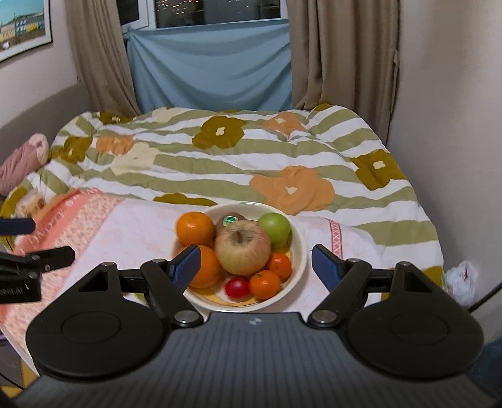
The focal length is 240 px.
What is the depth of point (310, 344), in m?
0.05
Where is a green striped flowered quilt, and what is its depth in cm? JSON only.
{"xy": [319, 162], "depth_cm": 82.6}
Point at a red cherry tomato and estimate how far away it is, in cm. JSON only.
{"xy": [237, 287], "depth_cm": 28.6}
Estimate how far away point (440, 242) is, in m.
0.74
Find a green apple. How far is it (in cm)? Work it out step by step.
Pixel: (276, 225)
Opposite edges: (268, 213), (285, 243)
Size in the image = sqrt((285 - 268)^2 + (243 - 213)^2) = 34 px
Real size ≈ 5.1 cm
Depth = focal length * real size / size in the image = 240 * 5.1 / 34 = 36.0 cm
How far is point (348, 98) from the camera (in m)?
1.16
